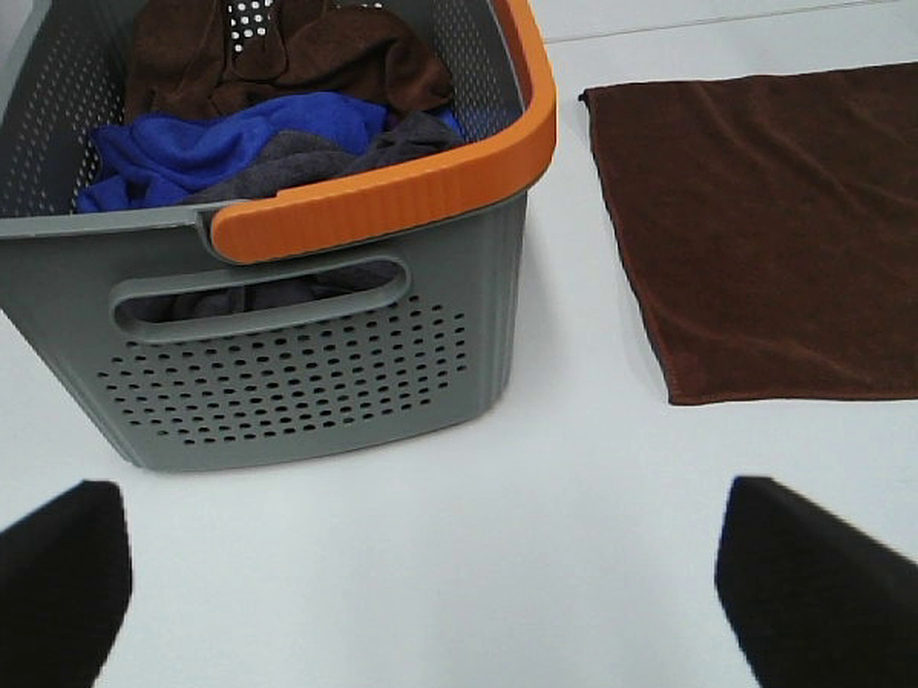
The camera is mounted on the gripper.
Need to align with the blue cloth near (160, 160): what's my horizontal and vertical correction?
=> left: 15.7 centimetres / up: 0.7 centimetres
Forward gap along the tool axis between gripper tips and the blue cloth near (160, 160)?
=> 37.4 centimetres
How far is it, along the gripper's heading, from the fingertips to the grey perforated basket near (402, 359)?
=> 23.8 centimetres
